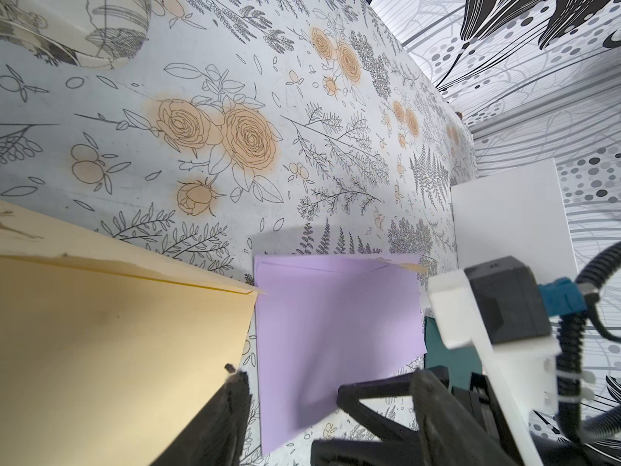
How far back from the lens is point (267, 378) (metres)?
I'd say 0.162 metres.

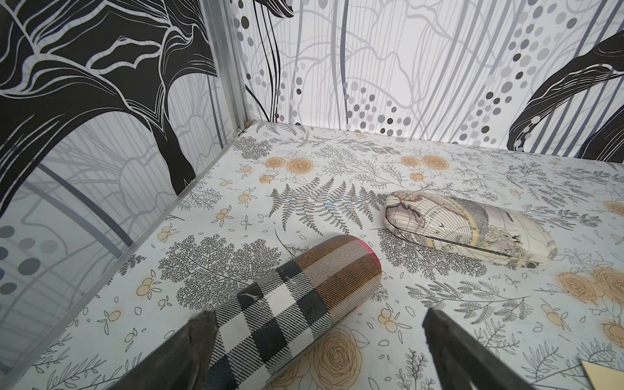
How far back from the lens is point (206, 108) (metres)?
I'd say 0.395 metres.

